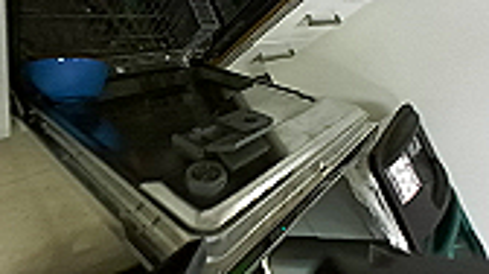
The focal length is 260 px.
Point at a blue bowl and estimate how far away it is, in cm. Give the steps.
Pixel: (68, 80)
Edges: (65, 59), (65, 100)
Size in the image = 100 - 59 = 41 px
Physical size ≈ 9.0 cm
Depth = focal length * physical size / size in the image = 260 * 9.0 / 41 = 57.1 cm
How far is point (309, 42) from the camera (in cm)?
118.8
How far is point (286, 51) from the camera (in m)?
1.116
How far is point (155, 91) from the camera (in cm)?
75.3
